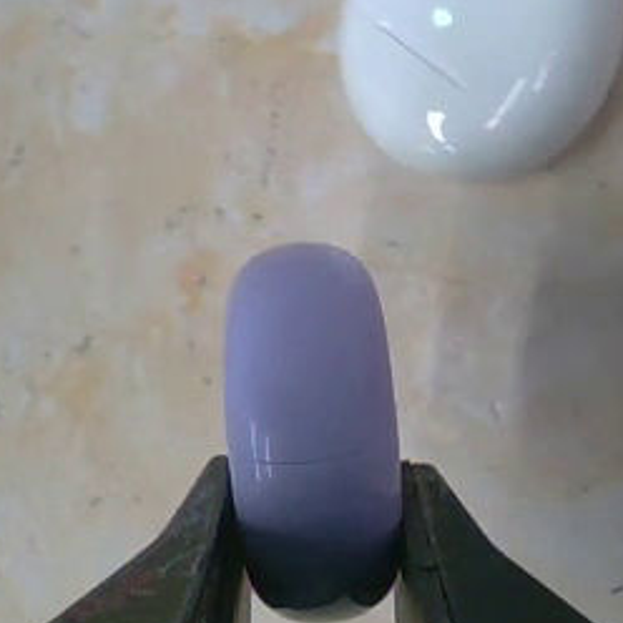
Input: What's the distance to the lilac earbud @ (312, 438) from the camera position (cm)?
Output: Maybe 10.7 centimetres.
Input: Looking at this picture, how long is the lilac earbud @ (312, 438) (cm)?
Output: About 4.5 centimetres, I think.
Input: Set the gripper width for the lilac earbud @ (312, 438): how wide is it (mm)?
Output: Something like 19 millimetres.
